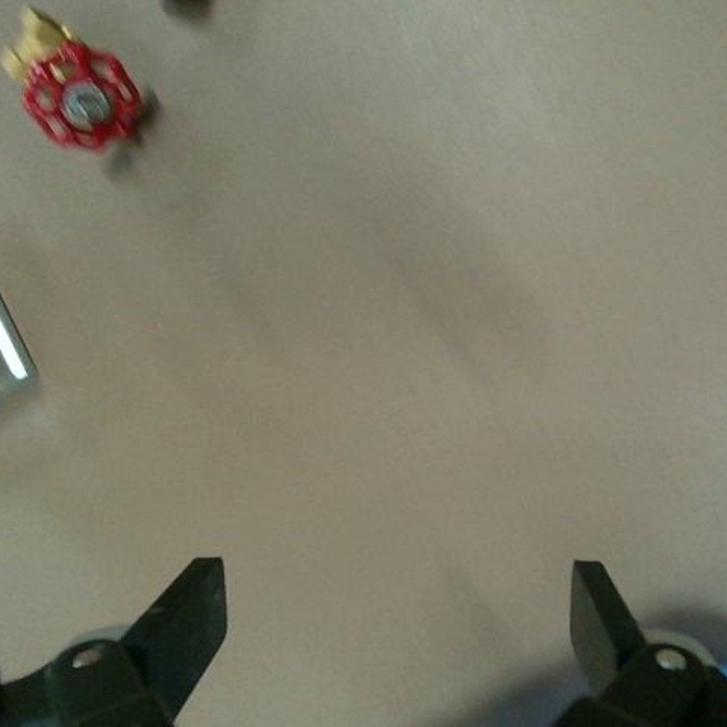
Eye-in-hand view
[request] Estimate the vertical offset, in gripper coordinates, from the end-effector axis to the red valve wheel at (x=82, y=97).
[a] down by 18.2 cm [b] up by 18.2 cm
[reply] b
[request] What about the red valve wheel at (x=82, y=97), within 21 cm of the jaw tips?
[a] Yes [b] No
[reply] b
